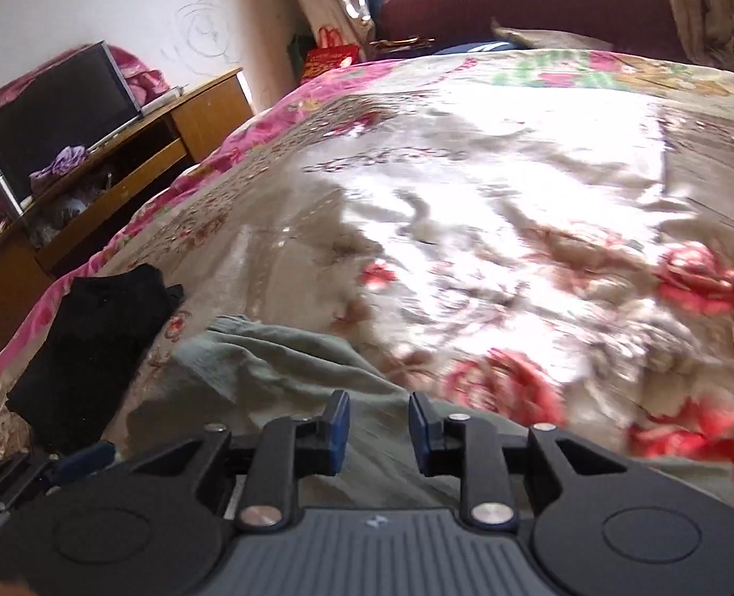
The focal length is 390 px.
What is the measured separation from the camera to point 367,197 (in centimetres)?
42.1

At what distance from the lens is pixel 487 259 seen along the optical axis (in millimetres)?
318

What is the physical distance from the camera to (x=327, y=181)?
0.46m

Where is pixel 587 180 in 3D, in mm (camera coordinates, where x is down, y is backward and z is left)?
(-127, -360, -234)

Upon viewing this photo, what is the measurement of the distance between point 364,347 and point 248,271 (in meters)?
0.18

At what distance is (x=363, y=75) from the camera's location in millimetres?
1037

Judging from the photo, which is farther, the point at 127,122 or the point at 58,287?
the point at 127,122

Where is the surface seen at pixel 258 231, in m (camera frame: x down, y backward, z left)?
(-0.077, -0.434, 0.124)

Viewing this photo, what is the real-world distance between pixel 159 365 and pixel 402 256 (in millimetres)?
245

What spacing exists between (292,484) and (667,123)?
64.0 cm

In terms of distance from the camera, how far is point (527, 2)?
1388 millimetres

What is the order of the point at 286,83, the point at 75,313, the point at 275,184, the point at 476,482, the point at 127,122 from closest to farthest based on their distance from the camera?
the point at 476,482 < the point at 75,313 < the point at 275,184 < the point at 127,122 < the point at 286,83

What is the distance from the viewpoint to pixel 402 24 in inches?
68.74

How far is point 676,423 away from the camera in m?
0.17

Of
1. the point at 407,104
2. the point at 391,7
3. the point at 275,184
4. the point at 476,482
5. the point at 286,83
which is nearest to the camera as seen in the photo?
the point at 476,482

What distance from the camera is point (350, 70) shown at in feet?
3.67

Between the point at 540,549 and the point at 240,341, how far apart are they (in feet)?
0.74

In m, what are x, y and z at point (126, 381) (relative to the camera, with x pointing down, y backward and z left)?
(0.078, -0.324, 0.233)

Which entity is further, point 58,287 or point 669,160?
point 58,287

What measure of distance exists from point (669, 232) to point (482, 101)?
17.37 inches

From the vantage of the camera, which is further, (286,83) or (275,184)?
(286,83)

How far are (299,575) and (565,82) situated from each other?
2.789ft

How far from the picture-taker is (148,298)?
370 mm
